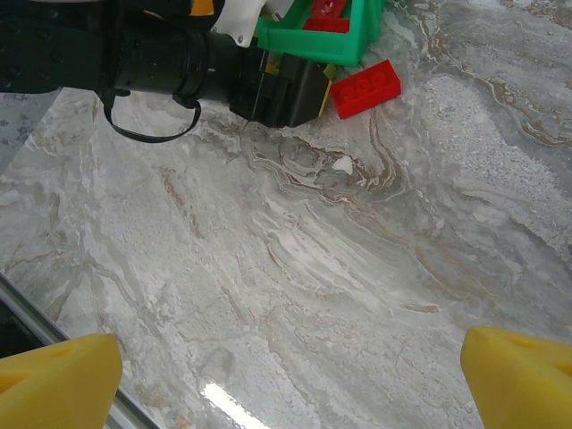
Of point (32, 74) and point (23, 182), point (23, 182) is lower.
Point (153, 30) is 0.167 meters above the table.
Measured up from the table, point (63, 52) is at 0.202 meters.
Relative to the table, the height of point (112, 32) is 0.186 meters.
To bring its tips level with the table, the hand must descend 0.204 meters.
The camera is 0.297 meters above the table.
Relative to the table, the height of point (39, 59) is 0.208 meters.
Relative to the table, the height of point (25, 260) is 0.000 meters.
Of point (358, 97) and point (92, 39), point (92, 39) is higher.
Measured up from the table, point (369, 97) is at 0.015 meters.
